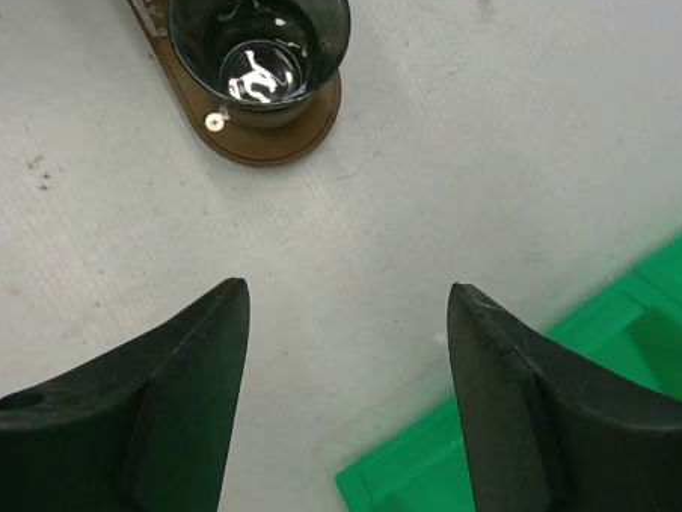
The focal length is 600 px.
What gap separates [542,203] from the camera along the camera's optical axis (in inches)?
16.62

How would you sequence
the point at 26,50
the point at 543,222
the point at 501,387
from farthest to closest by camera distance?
the point at 543,222 → the point at 26,50 → the point at 501,387

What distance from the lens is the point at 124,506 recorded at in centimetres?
7.5

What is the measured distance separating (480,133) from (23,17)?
0.314 m

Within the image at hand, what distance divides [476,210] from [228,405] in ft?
1.030

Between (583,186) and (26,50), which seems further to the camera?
(583,186)

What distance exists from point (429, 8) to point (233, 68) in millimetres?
172

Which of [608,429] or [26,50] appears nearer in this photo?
[608,429]

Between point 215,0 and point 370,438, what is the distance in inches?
11.34

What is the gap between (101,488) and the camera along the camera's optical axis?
6.8 cm

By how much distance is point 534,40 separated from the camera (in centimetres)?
42.1

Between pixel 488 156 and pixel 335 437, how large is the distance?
0.220 meters

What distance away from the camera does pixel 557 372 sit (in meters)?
0.088

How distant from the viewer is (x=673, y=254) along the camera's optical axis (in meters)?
0.400

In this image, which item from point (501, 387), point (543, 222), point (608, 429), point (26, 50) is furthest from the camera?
point (543, 222)

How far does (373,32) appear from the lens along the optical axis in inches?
15.97

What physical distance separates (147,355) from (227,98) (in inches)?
7.56

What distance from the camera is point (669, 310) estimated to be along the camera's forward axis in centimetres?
37.0

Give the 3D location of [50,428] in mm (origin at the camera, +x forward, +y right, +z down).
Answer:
(59, -28, 16)

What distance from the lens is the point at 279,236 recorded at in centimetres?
39.8

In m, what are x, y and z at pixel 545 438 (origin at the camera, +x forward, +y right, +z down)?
(0.077, 0.026, 0.024)

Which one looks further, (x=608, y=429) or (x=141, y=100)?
(x=141, y=100)

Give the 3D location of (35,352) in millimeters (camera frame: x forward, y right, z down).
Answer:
(379, -191, 60)
